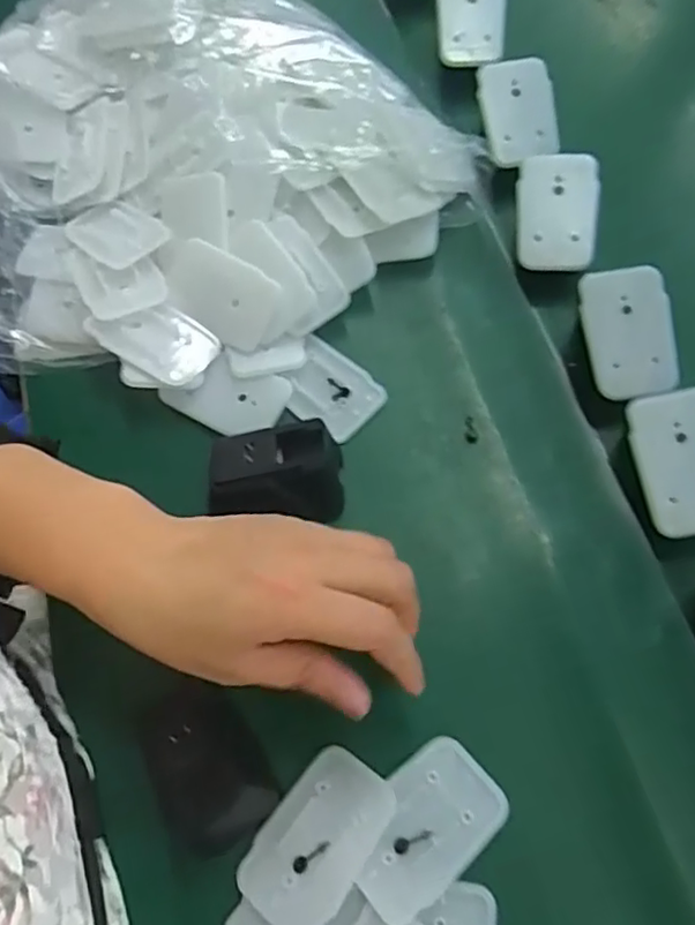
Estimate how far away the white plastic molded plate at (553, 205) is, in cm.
39.5
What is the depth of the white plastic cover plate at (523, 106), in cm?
42.7
